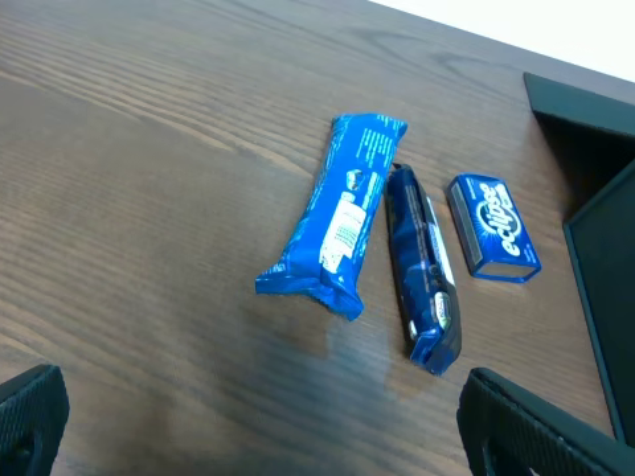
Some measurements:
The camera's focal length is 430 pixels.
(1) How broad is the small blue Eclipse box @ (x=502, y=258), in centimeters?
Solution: It's about 4.3 centimeters across.
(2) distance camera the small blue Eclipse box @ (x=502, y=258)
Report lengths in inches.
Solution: Looks like 10.4 inches.
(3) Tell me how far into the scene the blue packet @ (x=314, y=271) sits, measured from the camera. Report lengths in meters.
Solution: 0.217 meters or so.
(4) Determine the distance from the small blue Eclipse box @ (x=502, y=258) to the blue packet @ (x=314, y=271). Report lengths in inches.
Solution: My estimate is 5.2 inches.
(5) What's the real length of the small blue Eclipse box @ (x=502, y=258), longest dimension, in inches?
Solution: I'd put the small blue Eclipse box @ (x=502, y=258) at 3.2 inches.
